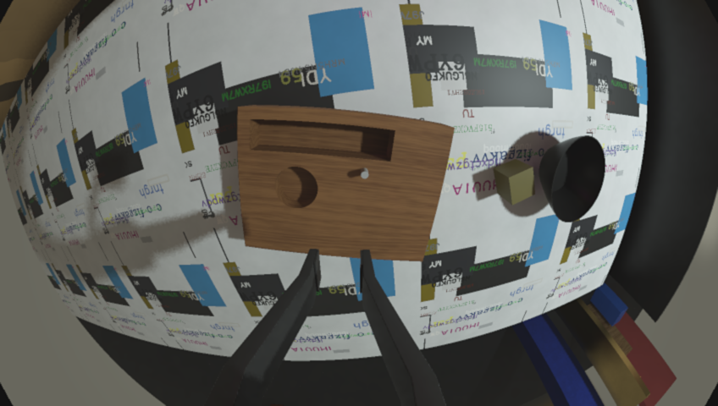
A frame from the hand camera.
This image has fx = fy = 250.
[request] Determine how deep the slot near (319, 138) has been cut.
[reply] Around 0.03 m.
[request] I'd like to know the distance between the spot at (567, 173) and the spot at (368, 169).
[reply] Around 0.32 m.
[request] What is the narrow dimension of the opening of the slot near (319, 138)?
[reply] Around 0.03 m.
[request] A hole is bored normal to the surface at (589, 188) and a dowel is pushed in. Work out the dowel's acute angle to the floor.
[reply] Around 22 degrees.
